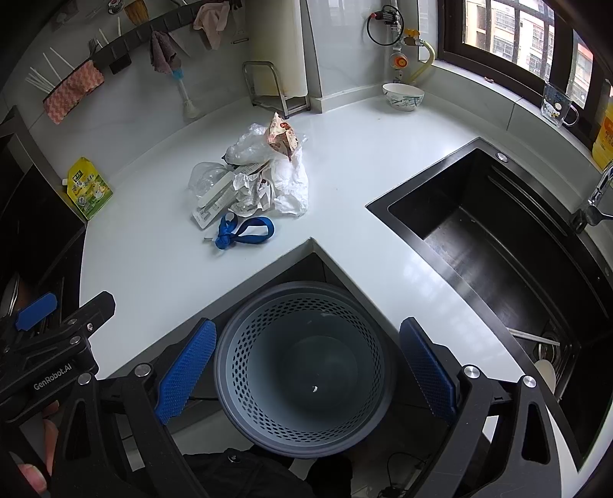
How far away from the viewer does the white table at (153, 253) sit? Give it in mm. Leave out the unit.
354

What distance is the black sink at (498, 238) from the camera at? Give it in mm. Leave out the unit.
475

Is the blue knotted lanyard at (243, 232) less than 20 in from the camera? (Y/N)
Y

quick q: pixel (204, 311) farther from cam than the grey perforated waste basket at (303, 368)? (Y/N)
N

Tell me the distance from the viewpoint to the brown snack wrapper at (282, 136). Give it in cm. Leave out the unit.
30.6

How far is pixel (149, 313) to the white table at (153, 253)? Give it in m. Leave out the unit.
0.117

